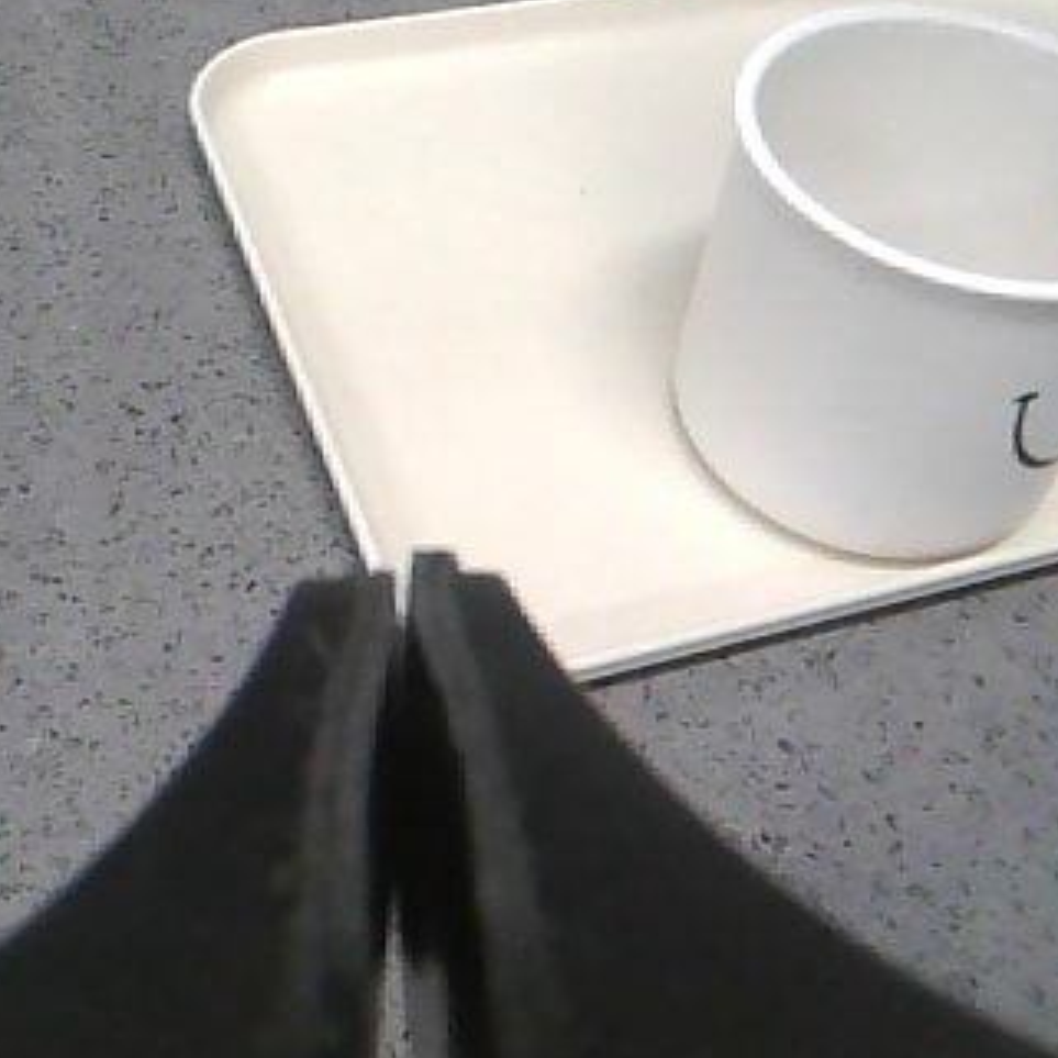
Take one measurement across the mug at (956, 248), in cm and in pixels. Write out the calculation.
Actual size ≈ 11.6 cm
Edges: (886, 556), (1008, 22)
Size in pixels = √((1008 − 886)² + (556 − 22)²) = 548 px
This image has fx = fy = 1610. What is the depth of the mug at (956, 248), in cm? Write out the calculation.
Distance = focal length × actual size ÷ size in pixels = 1610 × 11.6 ÷ 548 = 34.1 cm
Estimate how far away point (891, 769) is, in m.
0.32
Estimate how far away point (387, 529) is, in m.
0.34
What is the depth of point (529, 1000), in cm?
6.7
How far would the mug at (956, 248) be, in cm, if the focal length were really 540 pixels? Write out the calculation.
Distance = focal length × actual size ÷ size in pixels = 540 × 11.6 ÷ 548 = 11.4 cm
